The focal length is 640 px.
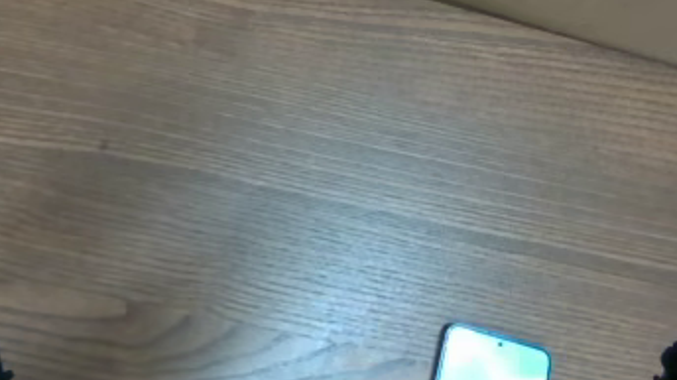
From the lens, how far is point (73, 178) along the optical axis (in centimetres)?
39.7

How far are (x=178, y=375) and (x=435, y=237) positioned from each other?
0.189m

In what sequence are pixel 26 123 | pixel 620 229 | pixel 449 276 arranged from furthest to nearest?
pixel 620 229 → pixel 449 276 → pixel 26 123

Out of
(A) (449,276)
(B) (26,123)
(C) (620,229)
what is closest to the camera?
(B) (26,123)

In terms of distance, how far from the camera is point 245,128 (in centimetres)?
42.6

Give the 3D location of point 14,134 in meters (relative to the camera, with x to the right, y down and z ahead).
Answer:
(-0.204, -0.035, 0.393)

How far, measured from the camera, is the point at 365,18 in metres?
0.457

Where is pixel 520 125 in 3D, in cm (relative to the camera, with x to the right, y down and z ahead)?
(13.2, -4.8, 47.0)

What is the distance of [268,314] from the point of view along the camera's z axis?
1.343 feet

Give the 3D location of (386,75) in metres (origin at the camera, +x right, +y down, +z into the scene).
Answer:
(0.034, -0.082, 0.453)

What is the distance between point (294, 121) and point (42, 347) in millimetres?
209

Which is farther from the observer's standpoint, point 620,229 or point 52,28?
point 620,229

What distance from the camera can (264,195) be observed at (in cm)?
42.1

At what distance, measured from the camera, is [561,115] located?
478 millimetres

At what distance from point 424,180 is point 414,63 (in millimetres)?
85

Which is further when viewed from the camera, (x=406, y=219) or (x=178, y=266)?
(x=406, y=219)

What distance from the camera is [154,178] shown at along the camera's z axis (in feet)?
1.338

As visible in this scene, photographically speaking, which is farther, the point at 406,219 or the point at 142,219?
the point at 406,219

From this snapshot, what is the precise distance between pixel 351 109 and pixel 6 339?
0.259m

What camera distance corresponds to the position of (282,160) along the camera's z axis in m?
0.427

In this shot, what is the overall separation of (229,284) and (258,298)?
0.068 ft

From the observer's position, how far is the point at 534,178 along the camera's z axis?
18.32 inches

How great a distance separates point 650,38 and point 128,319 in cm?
41.1
